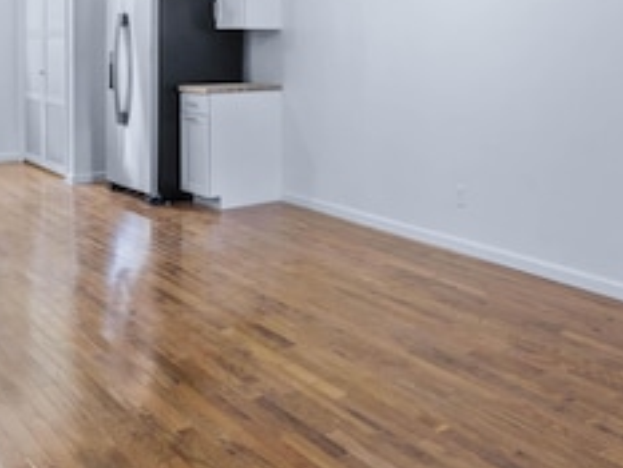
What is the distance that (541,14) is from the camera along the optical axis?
447 centimetres

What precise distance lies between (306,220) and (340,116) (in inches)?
32.5

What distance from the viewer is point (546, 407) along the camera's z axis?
3.12 meters

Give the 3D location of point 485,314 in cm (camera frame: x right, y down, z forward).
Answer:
(89, 40, 418)

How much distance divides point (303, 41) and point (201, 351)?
344 centimetres

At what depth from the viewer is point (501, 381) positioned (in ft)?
11.1

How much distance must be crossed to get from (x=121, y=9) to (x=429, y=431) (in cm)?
550

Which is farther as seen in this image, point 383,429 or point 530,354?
point 530,354

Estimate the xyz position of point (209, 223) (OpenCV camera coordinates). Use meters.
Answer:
(-0.70, -0.11, 6.42)

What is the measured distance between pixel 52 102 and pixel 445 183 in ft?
16.0

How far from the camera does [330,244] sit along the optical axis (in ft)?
18.5

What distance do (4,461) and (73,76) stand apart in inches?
222

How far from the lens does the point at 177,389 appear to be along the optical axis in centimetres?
350

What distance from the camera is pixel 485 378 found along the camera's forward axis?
3417 mm

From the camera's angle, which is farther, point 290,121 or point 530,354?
point 290,121

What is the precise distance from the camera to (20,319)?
4437 mm

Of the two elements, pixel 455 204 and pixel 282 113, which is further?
pixel 282 113

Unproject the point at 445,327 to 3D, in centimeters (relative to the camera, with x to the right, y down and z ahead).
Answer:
(66, 44, 402)

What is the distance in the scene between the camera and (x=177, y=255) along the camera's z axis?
5.53m

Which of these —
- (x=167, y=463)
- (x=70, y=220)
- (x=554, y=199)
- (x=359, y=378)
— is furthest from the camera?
(x=70, y=220)

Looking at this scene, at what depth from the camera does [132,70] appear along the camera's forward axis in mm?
7326

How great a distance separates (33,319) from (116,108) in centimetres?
360

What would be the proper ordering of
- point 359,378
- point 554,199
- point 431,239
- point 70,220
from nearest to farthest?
point 359,378 < point 554,199 < point 431,239 < point 70,220
